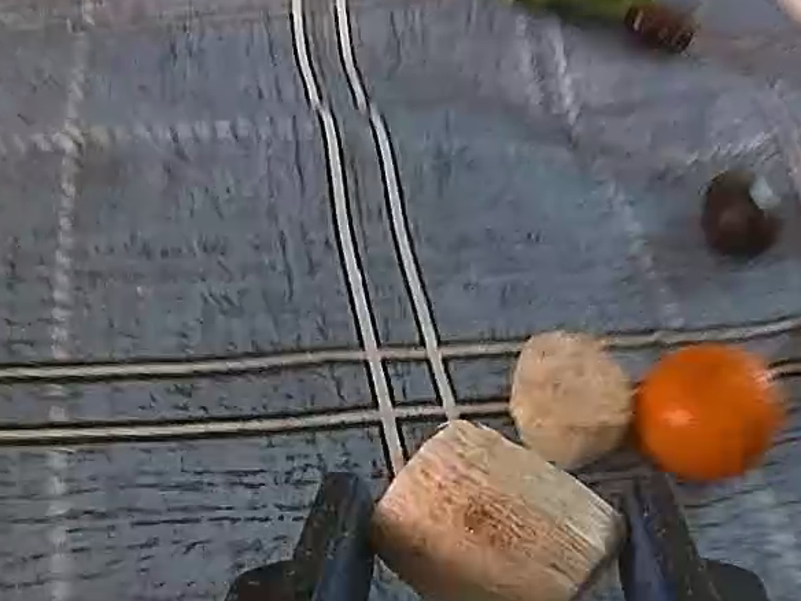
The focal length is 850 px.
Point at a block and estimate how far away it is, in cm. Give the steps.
Location: (571, 398)
Opposite edges: (508, 393), (631, 409)
Span in the image = √((631 - 508)² + (409 - 393)²) = 124 px
Physical span ≈ 2.7 cm
Depth = focal length · physical span / span in the image = 850 · 2.7 / 124 = 18.5 cm
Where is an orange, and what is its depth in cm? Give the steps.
Location: (705, 409)
Opposite edges: (707, 343), (707, 482)
Span in the image = 482 - 343 = 139 px
Physical span ≈ 3.1 cm
Depth = focal length · physical span / span in the image = 850 · 3.1 / 139 = 19.0 cm
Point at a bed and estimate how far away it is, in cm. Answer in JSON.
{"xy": [89, 203], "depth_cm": 19.5}
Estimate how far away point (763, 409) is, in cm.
18.0
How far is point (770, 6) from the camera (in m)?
0.381
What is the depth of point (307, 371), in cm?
18.3
